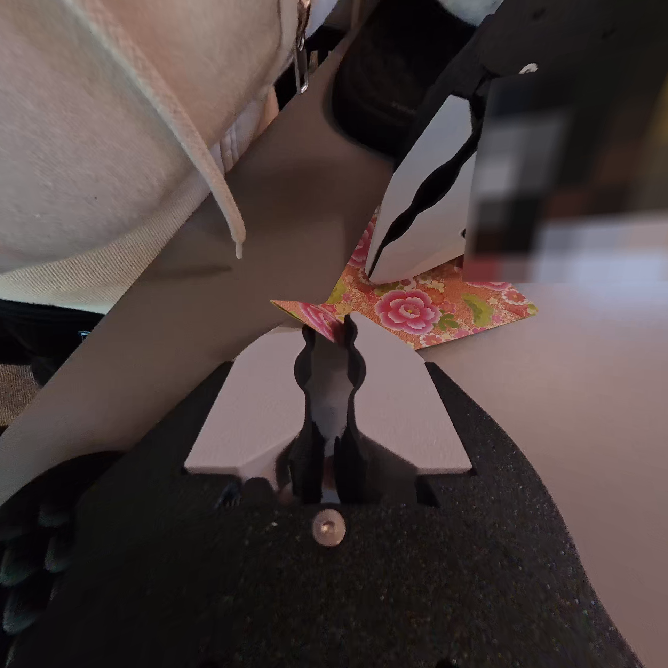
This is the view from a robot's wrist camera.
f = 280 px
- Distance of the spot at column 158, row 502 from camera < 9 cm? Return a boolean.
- True
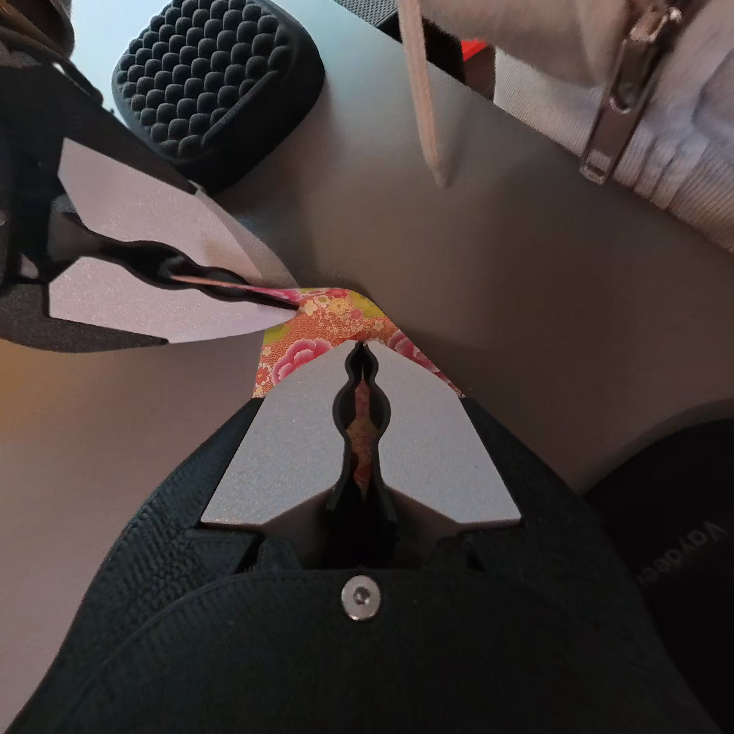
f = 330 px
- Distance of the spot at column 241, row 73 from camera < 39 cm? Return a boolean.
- True
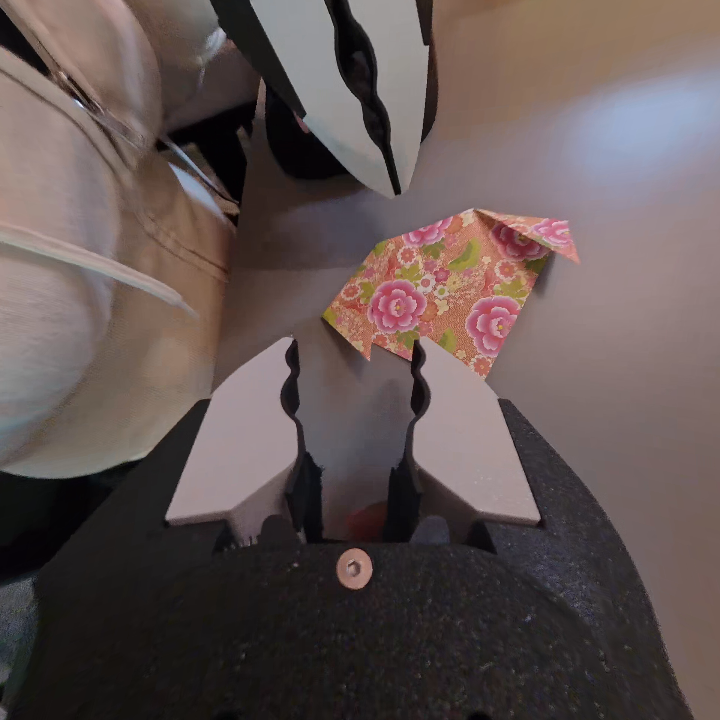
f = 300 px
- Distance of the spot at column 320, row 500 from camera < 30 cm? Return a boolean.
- True
